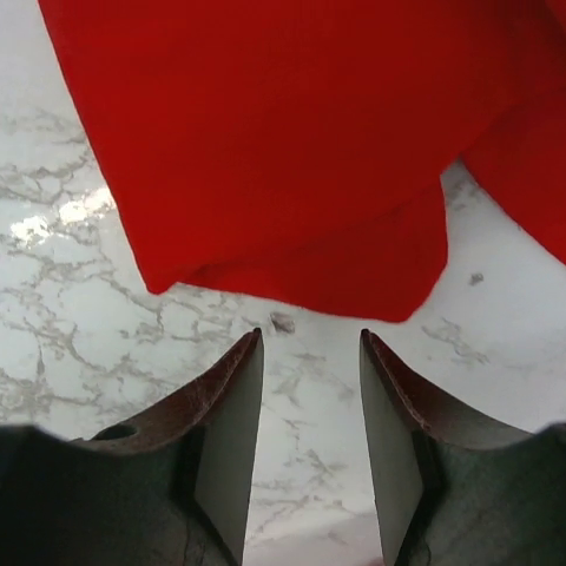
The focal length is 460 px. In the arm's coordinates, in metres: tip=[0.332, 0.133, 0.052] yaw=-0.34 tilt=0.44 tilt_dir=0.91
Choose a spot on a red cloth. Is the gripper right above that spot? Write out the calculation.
Red cloth: pixel (275, 138)
Going straight down, the gripper lands at: (298, 302)
Error right in the picture ≈ -0.006 m
Error up in the picture ≈ 0.062 m
Picture right, in the arm's axes = (cos(yaw), sin(yaw)) = (cos(-0.34), sin(-0.34)) = (0.943, -0.333)
Picture up, in the arm's axes = (-sin(yaw), cos(yaw)) = (0.333, 0.943)
Move = error right * picture right + error up * picture up = -0.006 * (0.943, -0.333) + 0.062 * (0.333, 0.943) = (0.015, 0.060) m
Goal = tip + move = (0.332, 0.133) + (0.015, 0.060) = (0.347, 0.193) m
Length of the move = sqrt(0.015^2 + 0.060^2) = 0.062 m
Lined up (within 0.02 m)? 0.062 >= 0.02, so no
